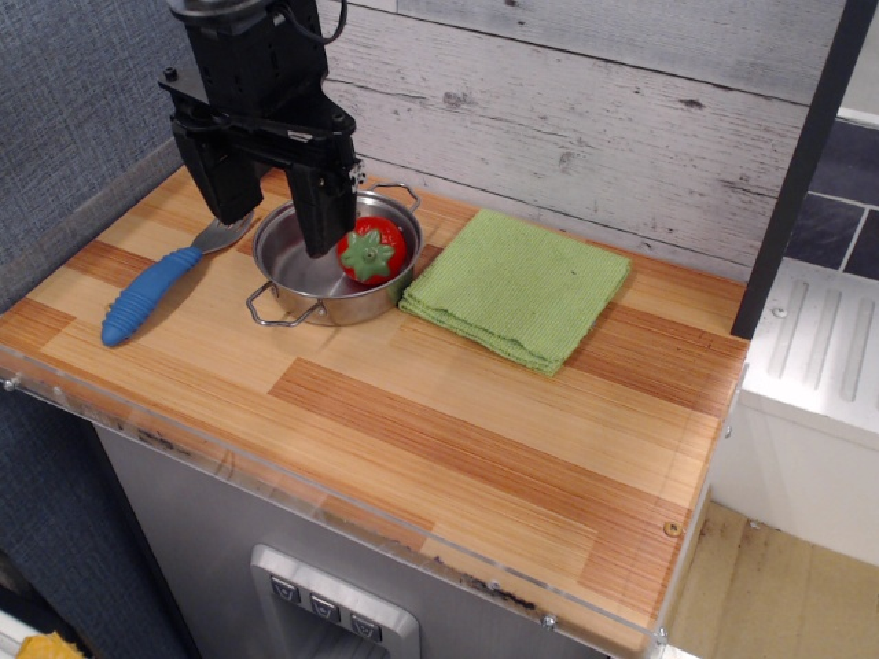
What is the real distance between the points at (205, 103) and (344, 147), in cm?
6.5
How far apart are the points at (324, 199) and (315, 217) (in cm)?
0.9
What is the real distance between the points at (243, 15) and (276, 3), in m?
0.022
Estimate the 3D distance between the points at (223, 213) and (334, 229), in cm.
5.9
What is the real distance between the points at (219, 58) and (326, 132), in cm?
5.0
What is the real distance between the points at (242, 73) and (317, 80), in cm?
4.0
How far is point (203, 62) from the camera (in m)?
0.325
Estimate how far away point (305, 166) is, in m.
0.328
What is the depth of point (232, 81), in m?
0.322
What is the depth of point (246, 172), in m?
0.391
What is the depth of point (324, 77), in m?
0.352
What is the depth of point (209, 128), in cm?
36.3
